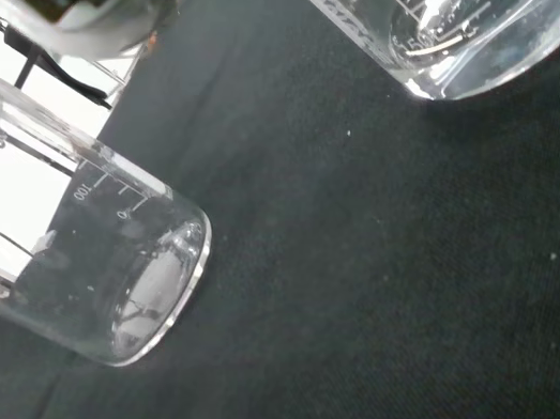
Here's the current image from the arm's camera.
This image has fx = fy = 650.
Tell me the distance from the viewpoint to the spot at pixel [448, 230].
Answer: The range from the camera to the spot at pixel [448, 230] is 13.1 centimeters.
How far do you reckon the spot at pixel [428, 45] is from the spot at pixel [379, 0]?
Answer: Between the spot at pixel [428, 45] and the spot at pixel [379, 0], the distance is 1.5 centimeters.
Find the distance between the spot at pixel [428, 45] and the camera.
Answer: In this image, the depth of the spot at pixel [428, 45] is roughly 14.5 centimeters.
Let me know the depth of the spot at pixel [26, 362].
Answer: By my estimate, the spot at pixel [26, 362] is 33.1 centimeters from the camera.
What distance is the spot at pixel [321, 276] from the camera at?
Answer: Relative to the camera, the spot at pixel [321, 276] sits at a depth of 15.9 centimeters.
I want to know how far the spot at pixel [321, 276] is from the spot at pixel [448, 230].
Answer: A straight line from the spot at pixel [321, 276] to the spot at pixel [448, 230] would be 3.8 centimeters long.
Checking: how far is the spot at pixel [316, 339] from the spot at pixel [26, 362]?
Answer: Measured in 3D, the distance from the spot at pixel [316, 339] to the spot at pixel [26, 362] is 23.4 centimeters.
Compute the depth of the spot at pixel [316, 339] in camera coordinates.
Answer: The camera is separated from the spot at pixel [316, 339] by 14.6 centimeters.
